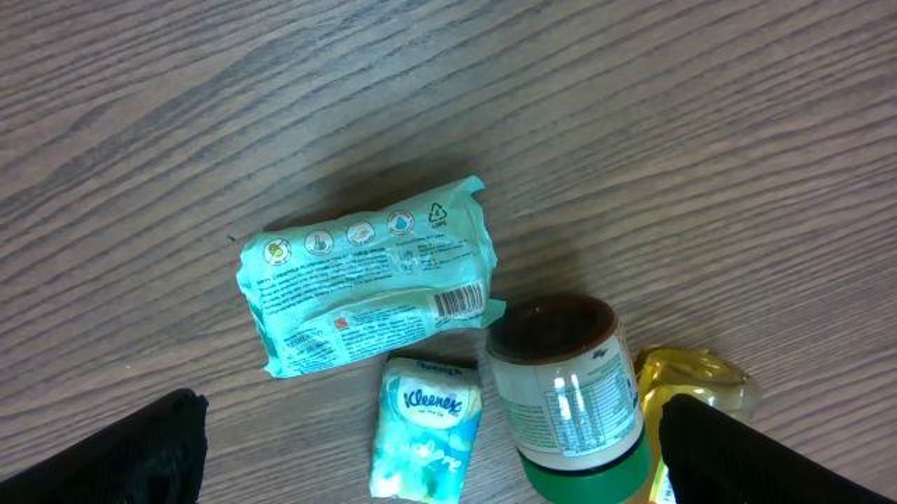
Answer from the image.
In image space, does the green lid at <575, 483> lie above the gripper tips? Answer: no
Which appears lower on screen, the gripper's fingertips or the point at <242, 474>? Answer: the point at <242, 474>
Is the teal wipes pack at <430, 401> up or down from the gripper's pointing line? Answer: down
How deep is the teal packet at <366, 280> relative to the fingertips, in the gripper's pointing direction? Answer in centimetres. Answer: 11.9 cm
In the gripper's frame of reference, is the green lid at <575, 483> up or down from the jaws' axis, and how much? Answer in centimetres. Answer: down 11.4 cm
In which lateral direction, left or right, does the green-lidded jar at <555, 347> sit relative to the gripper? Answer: right
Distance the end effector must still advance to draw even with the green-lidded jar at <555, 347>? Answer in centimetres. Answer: 9.4 cm
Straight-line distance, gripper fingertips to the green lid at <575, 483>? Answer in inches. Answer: 5.8 in
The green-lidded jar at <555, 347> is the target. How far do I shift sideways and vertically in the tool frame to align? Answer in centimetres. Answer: right 4.9 cm, down 5.2 cm
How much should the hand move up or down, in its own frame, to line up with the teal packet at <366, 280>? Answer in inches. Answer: down 1.3 in
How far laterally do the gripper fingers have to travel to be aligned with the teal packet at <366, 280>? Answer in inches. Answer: left 1.5 in
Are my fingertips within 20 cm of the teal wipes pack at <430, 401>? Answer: yes
